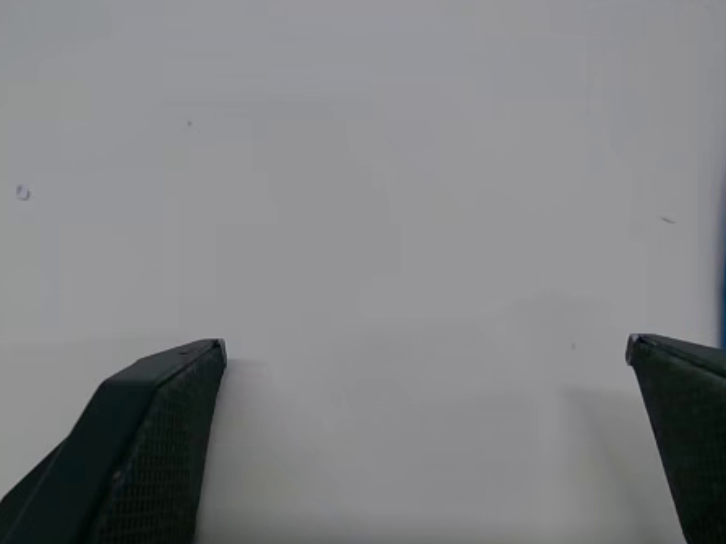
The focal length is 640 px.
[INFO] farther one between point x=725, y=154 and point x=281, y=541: point x=725, y=154
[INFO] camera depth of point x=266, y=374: 10.7 cm
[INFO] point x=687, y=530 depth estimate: 8.2 cm
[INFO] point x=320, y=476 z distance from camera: 9.8 cm
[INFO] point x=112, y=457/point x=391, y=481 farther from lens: point x=391, y=481
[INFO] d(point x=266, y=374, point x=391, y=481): 2.7 cm
